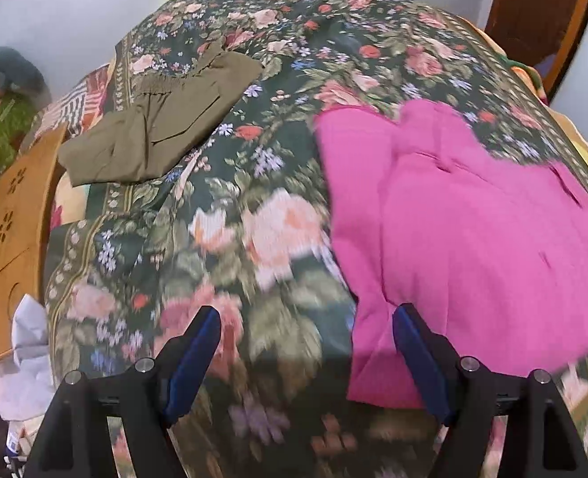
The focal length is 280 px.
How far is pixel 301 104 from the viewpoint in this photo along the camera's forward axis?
8.64 inches

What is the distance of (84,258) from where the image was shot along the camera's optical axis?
0.227 metres

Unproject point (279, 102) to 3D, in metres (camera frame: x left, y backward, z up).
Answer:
(0.015, -0.243, 0.132)

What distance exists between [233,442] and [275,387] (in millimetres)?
36

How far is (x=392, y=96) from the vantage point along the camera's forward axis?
0.249 m

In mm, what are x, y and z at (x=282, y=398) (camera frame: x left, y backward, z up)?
(6, -110, -73)

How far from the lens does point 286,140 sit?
0.197m

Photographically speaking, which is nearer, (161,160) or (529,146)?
(529,146)

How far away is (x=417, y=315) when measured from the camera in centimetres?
9.4

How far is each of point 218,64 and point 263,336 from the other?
385 mm

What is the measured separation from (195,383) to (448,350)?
84 mm

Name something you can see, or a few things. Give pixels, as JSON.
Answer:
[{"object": "carved wooden board", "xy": [7, 236]}]

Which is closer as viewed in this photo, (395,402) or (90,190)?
(395,402)

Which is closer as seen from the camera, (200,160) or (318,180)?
(318,180)

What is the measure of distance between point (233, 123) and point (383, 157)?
148mm

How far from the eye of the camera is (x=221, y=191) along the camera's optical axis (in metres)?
0.199

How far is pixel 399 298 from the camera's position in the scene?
0.110 meters

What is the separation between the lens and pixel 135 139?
0.322 meters
